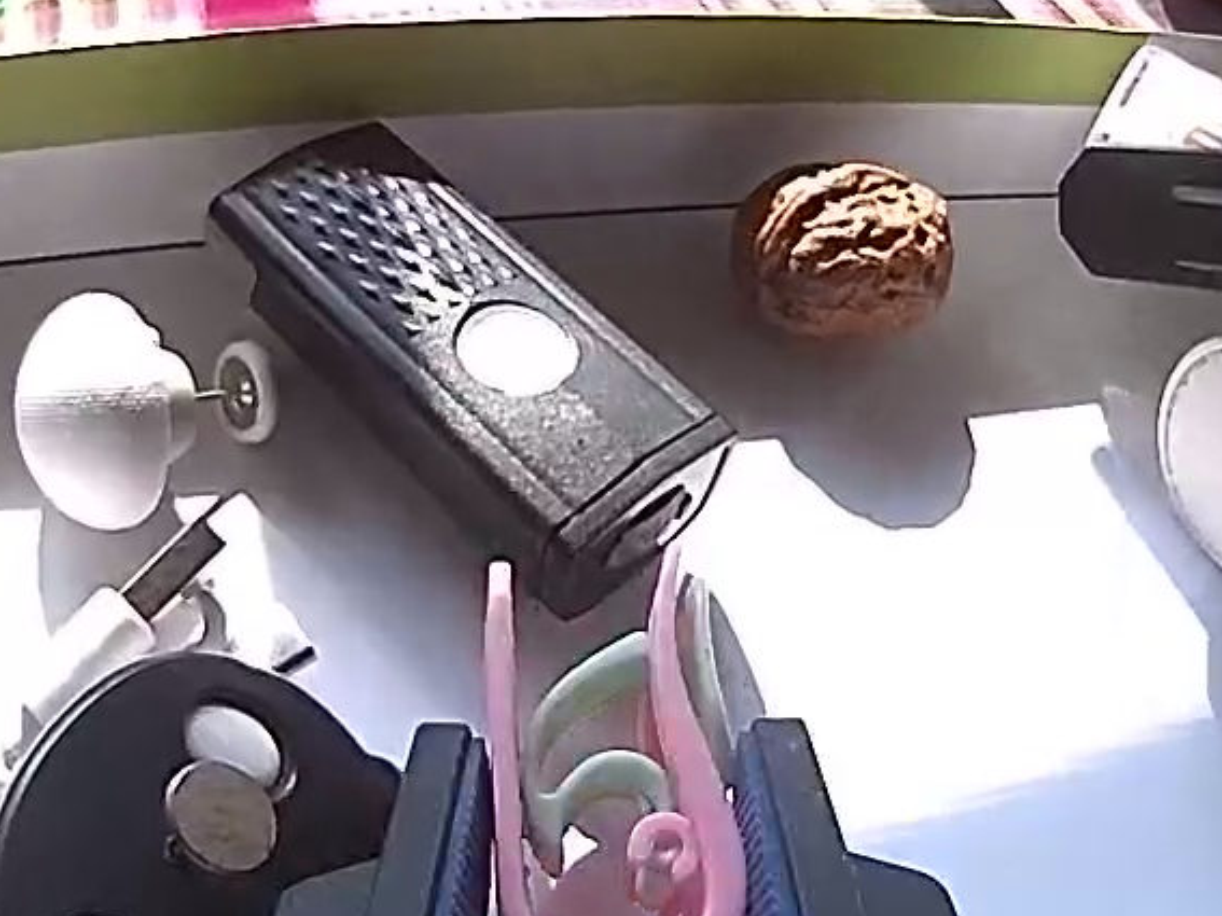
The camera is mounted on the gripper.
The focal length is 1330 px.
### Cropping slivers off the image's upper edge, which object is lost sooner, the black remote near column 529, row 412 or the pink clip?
The black remote.

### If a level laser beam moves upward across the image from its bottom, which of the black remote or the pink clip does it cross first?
The pink clip.

